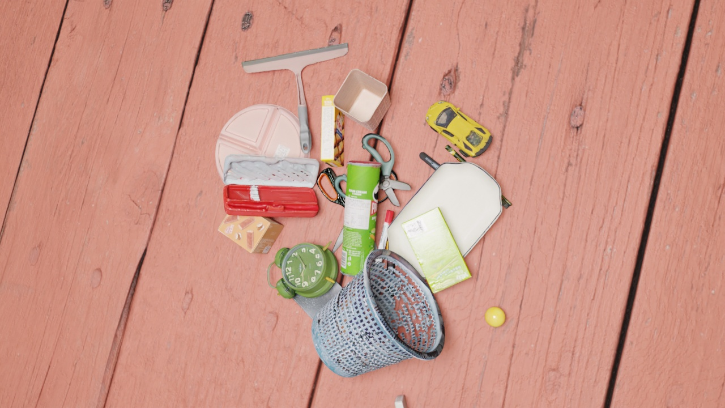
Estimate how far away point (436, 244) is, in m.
1.04
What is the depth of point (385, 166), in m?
1.10
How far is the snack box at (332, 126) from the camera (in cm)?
112.5
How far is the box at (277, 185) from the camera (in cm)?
108.9
